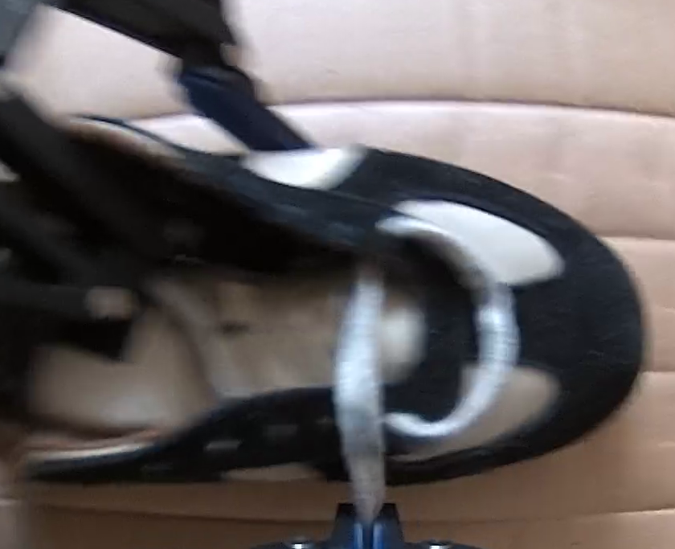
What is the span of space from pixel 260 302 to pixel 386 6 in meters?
0.14

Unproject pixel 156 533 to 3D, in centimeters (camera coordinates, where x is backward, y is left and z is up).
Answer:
(-21.2, 7.3, -9.9)

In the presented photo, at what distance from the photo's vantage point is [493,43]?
8.99 inches

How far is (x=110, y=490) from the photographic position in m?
0.22

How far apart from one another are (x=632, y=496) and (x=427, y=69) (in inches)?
7.22

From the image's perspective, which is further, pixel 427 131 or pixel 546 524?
pixel 427 131

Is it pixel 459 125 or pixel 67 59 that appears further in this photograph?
pixel 67 59

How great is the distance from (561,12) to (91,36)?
0.21 meters

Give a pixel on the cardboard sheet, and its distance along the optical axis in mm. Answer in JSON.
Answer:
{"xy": [513, 35], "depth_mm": 228}

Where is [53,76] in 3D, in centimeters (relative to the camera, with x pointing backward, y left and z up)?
(-25.4, 13.5, 9.9)

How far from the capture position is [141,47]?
249mm

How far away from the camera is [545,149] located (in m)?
0.22

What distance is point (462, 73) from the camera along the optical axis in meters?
0.23

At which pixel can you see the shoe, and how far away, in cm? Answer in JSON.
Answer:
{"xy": [554, 316], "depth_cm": 15.9}

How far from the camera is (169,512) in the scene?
0.21m

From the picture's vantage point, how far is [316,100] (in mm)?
233

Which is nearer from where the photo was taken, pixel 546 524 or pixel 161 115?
pixel 546 524

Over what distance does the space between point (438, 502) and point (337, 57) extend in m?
0.18

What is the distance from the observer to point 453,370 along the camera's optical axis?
0.515 feet
